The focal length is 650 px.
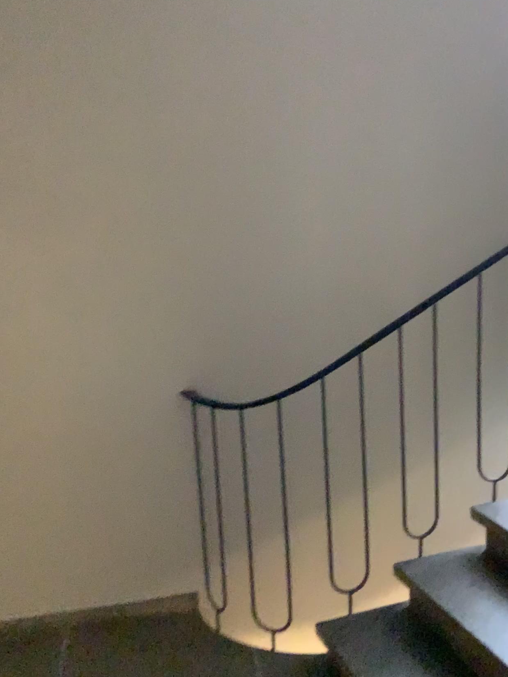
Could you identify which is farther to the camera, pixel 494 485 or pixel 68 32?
pixel 494 485

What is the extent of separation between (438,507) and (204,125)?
1818 mm

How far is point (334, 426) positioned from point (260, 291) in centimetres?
63

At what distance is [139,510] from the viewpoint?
2.54m

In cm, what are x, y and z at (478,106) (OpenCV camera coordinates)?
(88, -91, 254)

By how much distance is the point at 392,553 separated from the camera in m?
2.77

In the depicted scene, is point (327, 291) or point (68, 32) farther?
point (327, 291)

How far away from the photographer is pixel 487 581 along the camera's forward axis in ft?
7.11

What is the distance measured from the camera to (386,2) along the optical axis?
2.42 meters

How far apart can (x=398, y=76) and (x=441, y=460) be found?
1550 millimetres

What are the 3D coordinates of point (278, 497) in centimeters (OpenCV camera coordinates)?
(10, 64, 262)

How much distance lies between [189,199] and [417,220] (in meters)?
0.90

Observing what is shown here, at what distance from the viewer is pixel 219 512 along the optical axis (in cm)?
259

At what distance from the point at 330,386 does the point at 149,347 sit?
0.73m

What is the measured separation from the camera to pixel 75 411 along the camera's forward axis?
243 cm

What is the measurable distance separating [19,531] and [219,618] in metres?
0.86

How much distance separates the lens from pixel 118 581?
254 cm

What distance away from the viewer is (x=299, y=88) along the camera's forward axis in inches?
94.7

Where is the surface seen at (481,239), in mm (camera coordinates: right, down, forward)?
(925, -403, 2630)

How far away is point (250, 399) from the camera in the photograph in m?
2.55
